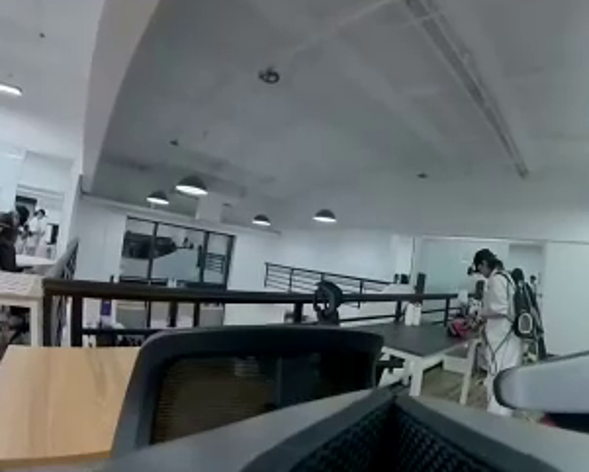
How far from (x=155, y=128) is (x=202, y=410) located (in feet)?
21.154

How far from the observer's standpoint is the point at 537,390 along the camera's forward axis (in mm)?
121

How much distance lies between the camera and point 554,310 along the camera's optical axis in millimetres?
3689

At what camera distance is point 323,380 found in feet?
1.085

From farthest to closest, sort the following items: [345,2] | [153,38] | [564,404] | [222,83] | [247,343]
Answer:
1. [222,83]
2. [153,38]
3. [345,2]
4. [247,343]
5. [564,404]

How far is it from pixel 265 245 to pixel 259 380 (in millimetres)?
6775

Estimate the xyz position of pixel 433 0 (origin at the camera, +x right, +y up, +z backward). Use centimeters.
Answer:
(98.4, 197.1, -187.9)

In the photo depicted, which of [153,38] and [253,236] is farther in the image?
[253,236]

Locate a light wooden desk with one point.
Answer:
(53,404)

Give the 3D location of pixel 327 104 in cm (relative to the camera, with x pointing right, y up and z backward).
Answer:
(40.6, 189.4, -410.5)

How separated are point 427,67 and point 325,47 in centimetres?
114.2

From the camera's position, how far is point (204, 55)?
352.3 centimetres

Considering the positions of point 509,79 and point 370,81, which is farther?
point 370,81

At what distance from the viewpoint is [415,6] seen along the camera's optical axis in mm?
1937

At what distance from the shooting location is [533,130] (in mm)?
3055

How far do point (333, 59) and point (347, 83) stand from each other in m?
0.457

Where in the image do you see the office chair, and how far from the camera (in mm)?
(237, 382), 292 mm

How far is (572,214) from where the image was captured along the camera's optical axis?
364.6cm

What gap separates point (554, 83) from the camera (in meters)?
2.140
